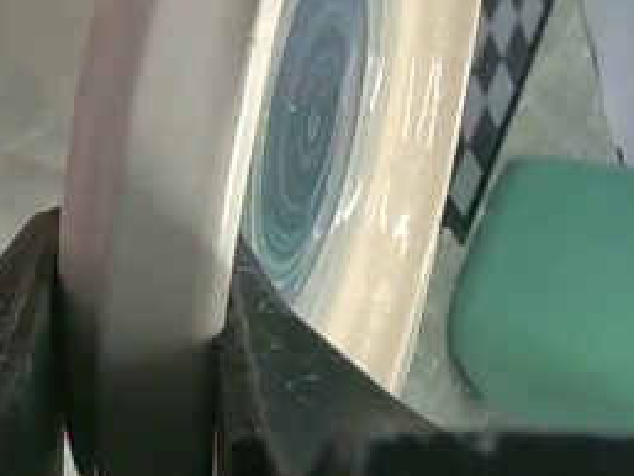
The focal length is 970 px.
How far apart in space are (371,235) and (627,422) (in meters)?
0.485

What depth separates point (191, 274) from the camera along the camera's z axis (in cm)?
10.1

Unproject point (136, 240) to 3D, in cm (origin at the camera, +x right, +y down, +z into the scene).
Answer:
(-1.9, 0.0, 10.0)

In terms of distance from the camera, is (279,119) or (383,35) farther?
(383,35)

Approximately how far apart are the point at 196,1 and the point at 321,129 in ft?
0.414

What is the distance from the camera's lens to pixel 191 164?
97 millimetres

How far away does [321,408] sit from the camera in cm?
8.1

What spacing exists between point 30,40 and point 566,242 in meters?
0.476

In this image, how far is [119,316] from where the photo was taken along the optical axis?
0.103 meters

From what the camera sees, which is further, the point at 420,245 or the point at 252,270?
the point at 420,245

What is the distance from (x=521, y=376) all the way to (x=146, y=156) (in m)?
0.657

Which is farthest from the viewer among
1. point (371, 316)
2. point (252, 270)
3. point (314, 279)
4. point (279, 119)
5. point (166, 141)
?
point (371, 316)

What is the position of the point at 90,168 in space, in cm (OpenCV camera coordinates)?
(-2.4, -0.7, 10.2)

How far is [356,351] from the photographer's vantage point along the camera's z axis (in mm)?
255

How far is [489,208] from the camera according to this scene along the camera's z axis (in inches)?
29.79

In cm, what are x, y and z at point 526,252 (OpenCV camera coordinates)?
(14.8, 0.9, 72.3)

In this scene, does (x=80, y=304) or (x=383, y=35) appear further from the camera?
(x=383, y=35)

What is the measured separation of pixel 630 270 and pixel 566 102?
0.246 m

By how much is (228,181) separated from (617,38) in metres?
0.895

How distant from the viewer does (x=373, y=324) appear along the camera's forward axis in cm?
26.0

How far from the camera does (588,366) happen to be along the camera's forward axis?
2.250 feet

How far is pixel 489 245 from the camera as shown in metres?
0.738

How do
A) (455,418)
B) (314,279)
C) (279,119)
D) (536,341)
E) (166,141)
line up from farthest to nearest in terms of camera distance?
(455,418), (536,341), (314,279), (279,119), (166,141)
